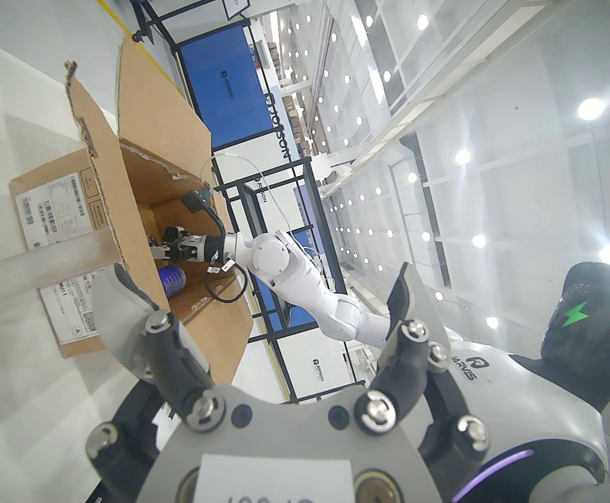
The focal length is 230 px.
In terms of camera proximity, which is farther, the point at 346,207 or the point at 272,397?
the point at 346,207

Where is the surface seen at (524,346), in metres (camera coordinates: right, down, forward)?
(3.240, 1.256, 2.940)

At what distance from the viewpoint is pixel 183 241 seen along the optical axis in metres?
0.43

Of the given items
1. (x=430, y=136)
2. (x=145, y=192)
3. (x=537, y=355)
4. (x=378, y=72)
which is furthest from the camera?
(x=378, y=72)

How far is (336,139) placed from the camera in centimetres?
602.4

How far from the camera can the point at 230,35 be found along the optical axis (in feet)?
9.68

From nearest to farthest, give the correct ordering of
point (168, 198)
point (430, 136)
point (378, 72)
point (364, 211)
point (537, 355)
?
point (168, 198) < point (537, 355) < point (430, 136) < point (378, 72) < point (364, 211)

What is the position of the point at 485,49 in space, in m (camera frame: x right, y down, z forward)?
(1.927, -2.050, 2.017)

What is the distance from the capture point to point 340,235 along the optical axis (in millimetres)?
6717

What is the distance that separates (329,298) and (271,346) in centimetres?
337.0

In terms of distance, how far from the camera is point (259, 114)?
10.183 feet

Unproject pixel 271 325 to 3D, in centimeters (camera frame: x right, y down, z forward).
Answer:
(-32.2, 110.5, 360.9)

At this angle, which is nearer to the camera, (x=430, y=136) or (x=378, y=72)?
(x=430, y=136)

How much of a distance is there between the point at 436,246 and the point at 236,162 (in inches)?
150.96

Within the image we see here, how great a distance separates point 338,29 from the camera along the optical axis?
4323mm

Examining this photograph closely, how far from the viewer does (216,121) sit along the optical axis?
312.1 cm

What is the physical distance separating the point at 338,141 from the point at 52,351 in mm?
6772

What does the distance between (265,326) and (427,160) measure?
12.549 ft

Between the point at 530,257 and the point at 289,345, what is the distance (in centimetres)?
336.8

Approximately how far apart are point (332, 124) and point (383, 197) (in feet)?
7.98

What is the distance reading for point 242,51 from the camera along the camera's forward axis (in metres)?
2.98

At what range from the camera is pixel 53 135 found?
0.32 m

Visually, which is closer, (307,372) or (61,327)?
(61,327)
